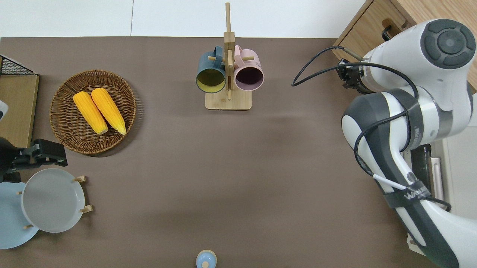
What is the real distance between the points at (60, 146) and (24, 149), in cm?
5.3
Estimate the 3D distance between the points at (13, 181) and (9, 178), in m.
0.011
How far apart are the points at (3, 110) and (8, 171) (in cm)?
14.5
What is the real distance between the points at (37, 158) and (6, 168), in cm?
6.2
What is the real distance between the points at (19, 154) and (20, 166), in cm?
2.8
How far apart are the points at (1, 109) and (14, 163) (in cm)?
11.6
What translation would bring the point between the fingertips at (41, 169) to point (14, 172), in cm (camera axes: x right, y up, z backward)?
-4.2, -0.3, 1.3
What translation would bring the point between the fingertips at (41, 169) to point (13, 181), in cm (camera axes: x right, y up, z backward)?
-3.5, -2.0, 2.3
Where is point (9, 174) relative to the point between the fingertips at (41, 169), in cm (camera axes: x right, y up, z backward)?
-4.0, -0.5, 2.7
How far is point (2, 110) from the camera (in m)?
0.354
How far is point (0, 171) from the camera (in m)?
0.384
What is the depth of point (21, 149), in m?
0.420
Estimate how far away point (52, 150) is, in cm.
44.4
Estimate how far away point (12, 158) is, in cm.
39.7
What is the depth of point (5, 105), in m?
0.356
